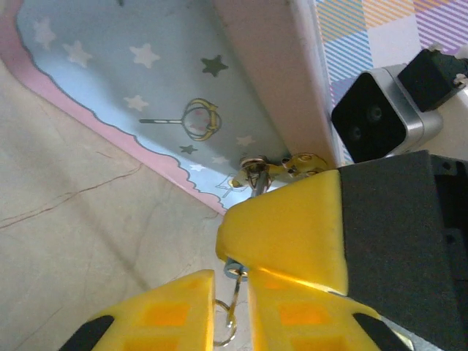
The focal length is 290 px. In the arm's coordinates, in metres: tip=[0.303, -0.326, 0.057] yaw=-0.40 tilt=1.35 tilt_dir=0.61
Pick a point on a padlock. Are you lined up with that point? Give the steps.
Padlock: at (234, 269)
Spot straight below the gripper: (232, 285)
Gap right in the image ~ 0.008 m
Gap up in the image ~ 0.007 m
Image right, in the arm's axes = (cos(yaw), sin(yaw)) = (cos(-0.40), sin(-0.40)) = (0.921, -0.389)
Image up, in the arm's axes = (-sin(yaw), cos(yaw)) = (0.389, 0.921)
Move = gap right * image right + gap up * image up = 0.008 * (0.921, -0.389) + 0.007 * (0.389, 0.921) = (0.010, 0.003) m
Target = tip + move = (0.303, -0.326) + (0.010, 0.003) = (0.313, -0.323) m
Length of the move = sqrt(0.010**2 + 0.003**2) = 0.010 m
Lined up (within 0.02 m)? 0.010 < 0.02, so yes
